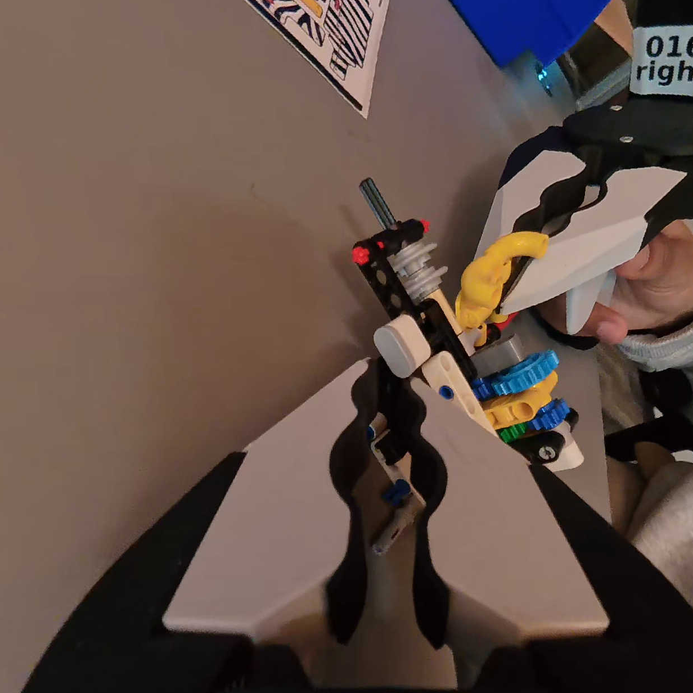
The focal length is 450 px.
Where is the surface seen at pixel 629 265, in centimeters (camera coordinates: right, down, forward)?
(12.6, -3.4, 19.5)

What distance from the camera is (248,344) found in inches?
5.68

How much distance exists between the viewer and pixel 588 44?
3795 millimetres

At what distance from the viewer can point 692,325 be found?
0.274 metres

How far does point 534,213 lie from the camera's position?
0.182 meters

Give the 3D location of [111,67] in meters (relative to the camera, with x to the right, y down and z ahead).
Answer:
(-0.065, -0.076, 0.153)

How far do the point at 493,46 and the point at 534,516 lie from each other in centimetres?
39.6

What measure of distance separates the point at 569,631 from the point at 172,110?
174 millimetres

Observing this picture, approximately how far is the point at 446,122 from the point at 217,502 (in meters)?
0.273

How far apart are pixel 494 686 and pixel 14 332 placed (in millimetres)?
117

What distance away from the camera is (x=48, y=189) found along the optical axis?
127mm

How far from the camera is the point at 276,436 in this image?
0.333 feet

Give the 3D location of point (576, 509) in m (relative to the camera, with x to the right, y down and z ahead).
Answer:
(0.042, 0.030, 0.075)

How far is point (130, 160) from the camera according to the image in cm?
14.5

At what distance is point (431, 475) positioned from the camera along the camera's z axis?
9.7 centimetres

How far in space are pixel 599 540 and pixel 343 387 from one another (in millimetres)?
69

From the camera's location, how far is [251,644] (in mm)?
59
